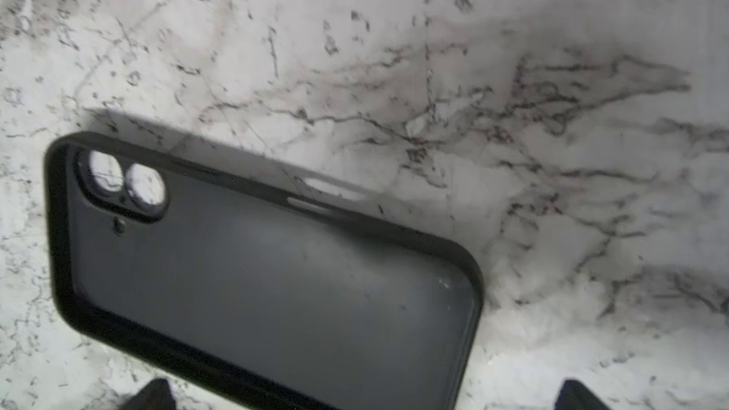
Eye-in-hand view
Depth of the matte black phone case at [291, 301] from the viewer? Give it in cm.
Looks like 14.6 cm.
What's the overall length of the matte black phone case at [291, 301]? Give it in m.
It comes to about 0.152 m.
